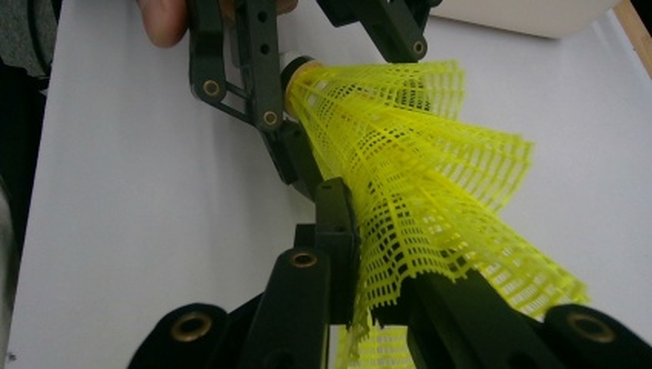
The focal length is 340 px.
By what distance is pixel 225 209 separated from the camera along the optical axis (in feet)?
0.539

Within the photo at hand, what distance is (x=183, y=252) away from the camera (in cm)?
15.2

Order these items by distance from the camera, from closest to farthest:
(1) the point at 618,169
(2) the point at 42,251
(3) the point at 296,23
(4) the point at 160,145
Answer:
(2) the point at 42,251, (4) the point at 160,145, (3) the point at 296,23, (1) the point at 618,169

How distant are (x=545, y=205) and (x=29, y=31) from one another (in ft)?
3.723

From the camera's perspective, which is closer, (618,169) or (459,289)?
(459,289)

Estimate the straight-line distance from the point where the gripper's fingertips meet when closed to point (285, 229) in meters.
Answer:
0.066

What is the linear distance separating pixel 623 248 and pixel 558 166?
72mm

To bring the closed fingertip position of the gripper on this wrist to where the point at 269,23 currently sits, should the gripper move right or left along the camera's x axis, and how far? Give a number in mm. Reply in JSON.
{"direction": "left", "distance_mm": 25}

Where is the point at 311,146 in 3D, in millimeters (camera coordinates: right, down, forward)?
(-5, -14, 122)

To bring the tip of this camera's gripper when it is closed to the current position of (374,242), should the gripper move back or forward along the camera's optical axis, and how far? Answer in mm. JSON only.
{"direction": "back", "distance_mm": 36}

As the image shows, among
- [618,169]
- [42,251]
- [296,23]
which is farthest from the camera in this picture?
[618,169]

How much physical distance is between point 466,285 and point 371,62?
196 mm

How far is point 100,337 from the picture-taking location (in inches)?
5.19

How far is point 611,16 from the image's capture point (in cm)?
35.7

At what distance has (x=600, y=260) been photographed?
228 mm

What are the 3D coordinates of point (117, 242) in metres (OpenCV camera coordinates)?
(-0.091, 0.025, 0.145)

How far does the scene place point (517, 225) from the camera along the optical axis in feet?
0.711

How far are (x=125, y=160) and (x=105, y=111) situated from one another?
2.8cm

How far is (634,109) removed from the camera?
12.10 inches

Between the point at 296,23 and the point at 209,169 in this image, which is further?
the point at 296,23

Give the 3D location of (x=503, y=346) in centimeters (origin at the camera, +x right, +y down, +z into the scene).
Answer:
(2.6, 2.4, 4.9)

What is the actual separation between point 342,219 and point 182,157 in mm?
117

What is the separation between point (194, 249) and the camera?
154 mm

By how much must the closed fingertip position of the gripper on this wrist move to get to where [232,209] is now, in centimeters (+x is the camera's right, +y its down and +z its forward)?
(-5.4, 0.6, 5.3)

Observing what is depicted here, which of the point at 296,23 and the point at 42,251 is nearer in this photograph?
the point at 42,251

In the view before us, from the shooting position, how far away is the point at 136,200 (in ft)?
0.503
